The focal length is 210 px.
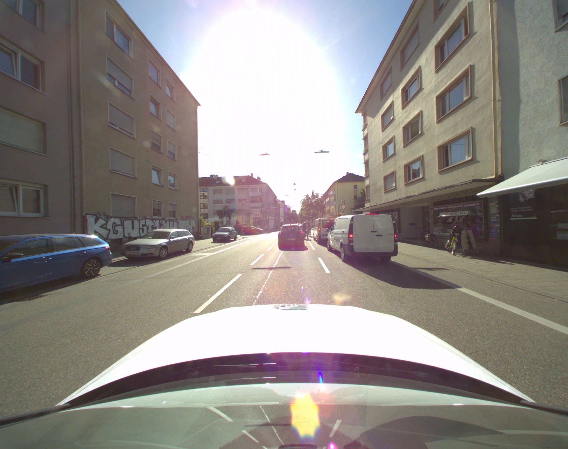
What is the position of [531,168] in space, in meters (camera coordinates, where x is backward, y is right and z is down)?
(-6.70, 7.67, -1.69)

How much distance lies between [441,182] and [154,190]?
19680 millimetres

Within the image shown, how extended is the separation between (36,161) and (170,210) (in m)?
9.95

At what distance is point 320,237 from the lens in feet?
50.9

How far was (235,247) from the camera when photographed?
15.1m

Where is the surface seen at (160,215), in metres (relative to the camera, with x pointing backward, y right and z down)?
(-17.86, -10.70, -0.64)

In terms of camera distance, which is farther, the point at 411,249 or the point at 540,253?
the point at 411,249

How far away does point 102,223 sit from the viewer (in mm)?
12258

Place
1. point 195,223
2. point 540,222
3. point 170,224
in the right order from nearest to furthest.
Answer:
point 540,222 < point 170,224 < point 195,223

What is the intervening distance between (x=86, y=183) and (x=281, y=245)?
11.4 metres

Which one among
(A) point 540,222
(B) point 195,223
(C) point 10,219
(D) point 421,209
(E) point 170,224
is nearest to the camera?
(A) point 540,222

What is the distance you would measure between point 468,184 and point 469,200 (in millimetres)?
923

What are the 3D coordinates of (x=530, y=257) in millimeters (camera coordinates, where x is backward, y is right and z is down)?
(-7210, 8224, 1129)

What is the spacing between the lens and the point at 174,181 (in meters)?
19.9

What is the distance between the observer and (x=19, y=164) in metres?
8.62

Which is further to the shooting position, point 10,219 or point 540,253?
point 10,219

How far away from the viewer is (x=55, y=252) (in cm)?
606

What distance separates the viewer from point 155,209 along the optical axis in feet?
60.2

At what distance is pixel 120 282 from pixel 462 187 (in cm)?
1382

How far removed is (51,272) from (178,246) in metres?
6.35

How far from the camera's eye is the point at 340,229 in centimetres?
922

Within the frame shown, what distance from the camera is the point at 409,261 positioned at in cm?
841

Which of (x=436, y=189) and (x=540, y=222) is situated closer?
(x=540, y=222)
